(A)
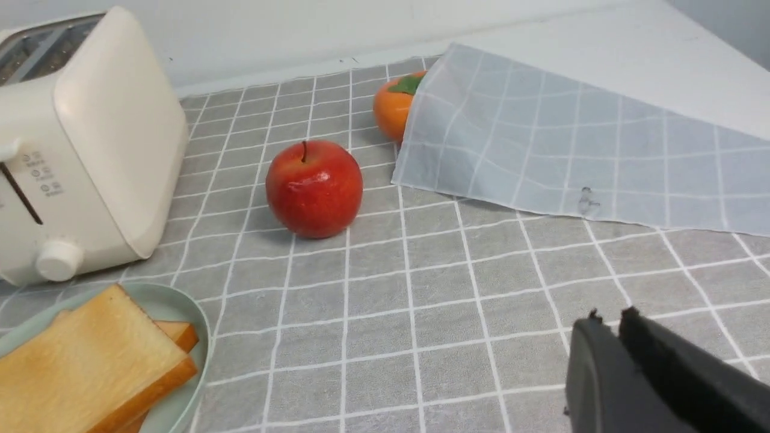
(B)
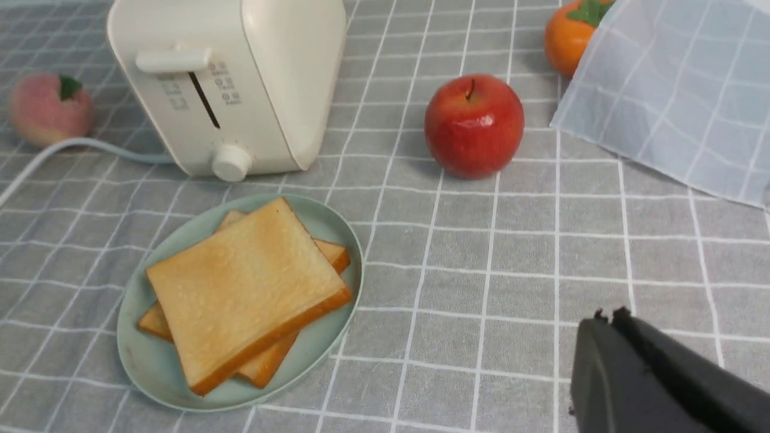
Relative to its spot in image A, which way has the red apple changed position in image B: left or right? right
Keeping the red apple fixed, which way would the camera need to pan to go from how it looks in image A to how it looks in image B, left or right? left
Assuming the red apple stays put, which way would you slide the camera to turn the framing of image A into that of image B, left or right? left
